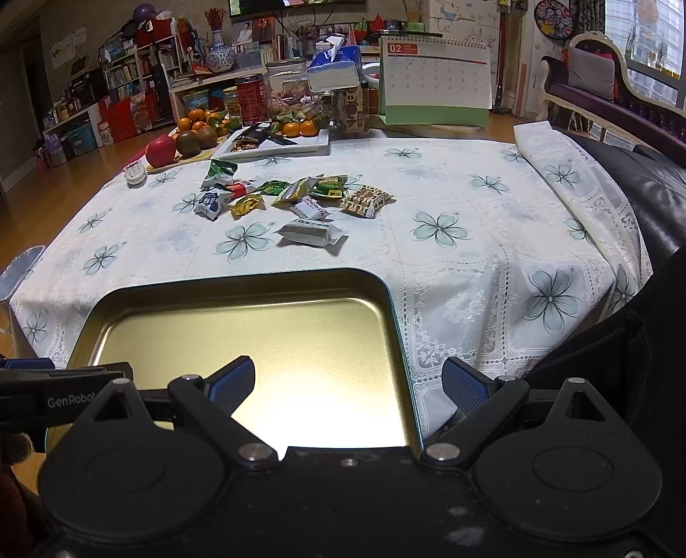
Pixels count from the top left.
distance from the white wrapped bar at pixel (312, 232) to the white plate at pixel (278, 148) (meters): 0.313
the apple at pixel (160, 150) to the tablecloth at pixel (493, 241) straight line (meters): 0.685
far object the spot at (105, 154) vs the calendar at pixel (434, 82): spot at (105, 154)
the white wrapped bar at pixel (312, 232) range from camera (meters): 0.365
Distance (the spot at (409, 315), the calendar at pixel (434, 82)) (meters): 0.551
